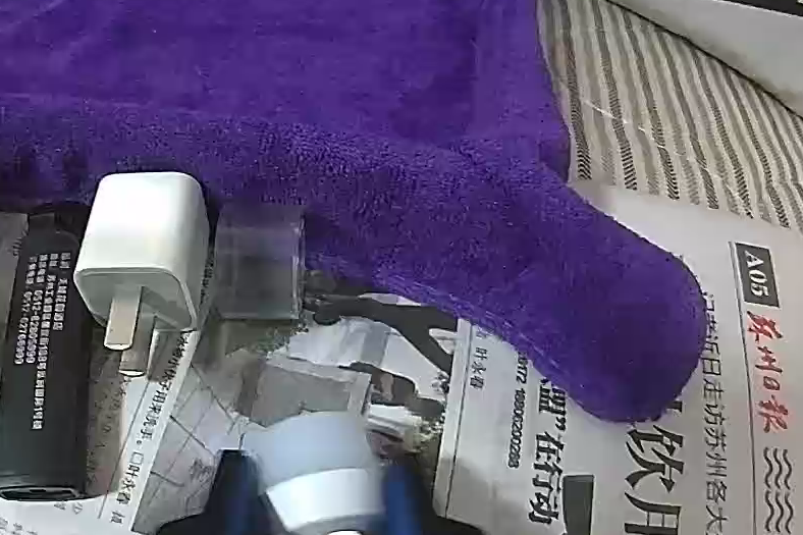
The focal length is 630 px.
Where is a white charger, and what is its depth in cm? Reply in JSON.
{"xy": [140, 268], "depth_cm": 12.9}
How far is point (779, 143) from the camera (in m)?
0.198
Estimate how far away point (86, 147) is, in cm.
14.4
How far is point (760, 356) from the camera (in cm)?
13.8
